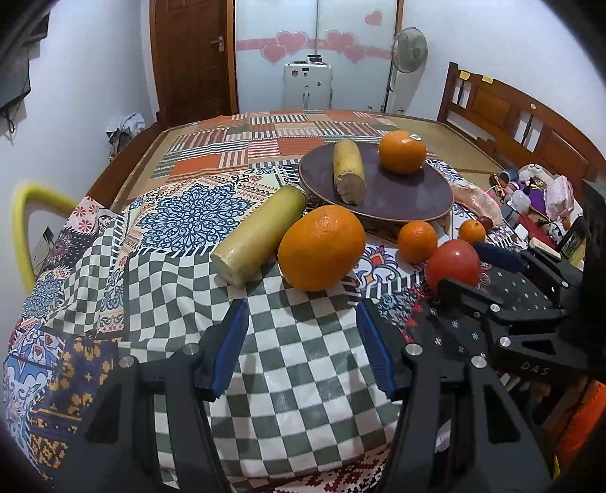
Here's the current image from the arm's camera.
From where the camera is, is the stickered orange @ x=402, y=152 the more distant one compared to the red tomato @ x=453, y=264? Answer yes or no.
Yes.
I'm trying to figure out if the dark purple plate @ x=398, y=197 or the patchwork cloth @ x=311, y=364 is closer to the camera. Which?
patchwork cloth
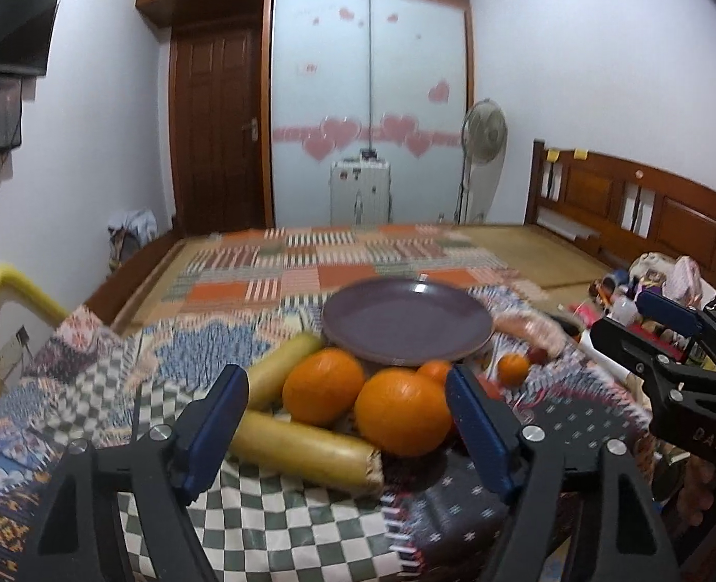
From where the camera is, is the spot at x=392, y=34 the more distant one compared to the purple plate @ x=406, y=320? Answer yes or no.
Yes.
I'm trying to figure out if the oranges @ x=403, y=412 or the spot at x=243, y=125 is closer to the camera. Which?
oranges @ x=403, y=412
